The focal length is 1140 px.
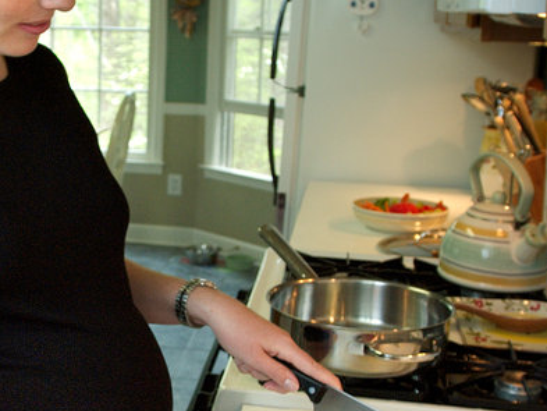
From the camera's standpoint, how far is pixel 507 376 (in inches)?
64.6

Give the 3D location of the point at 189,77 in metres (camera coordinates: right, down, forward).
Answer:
(-0.47, -0.72, 6.46)

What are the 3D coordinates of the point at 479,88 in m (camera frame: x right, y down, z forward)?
(0.55, -0.31, 3.25)

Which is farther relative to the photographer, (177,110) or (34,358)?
(177,110)

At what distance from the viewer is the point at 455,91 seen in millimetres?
3689

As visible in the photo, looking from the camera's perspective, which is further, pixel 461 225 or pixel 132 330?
pixel 461 225

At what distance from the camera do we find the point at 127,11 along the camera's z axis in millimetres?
6546

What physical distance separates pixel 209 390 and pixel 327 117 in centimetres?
213

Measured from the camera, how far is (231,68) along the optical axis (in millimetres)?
6330

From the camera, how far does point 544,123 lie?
2940 mm

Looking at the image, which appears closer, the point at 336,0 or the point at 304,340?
the point at 304,340

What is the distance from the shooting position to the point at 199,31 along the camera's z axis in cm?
638

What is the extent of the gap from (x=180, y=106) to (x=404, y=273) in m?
4.36

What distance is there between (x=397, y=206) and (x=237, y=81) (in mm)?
3501

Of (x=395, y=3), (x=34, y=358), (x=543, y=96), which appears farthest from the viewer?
(x=395, y=3)

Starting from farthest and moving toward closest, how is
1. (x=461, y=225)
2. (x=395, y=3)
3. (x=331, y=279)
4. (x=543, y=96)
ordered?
(x=395, y=3) → (x=543, y=96) → (x=461, y=225) → (x=331, y=279)

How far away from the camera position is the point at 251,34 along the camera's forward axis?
6175 mm

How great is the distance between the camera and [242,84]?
629 centimetres

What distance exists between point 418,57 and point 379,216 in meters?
1.02

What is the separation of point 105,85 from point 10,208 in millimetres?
5590

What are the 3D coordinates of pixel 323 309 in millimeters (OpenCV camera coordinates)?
(79, 166, 1830)

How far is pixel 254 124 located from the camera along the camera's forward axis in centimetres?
629

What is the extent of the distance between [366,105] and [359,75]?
0.31 feet
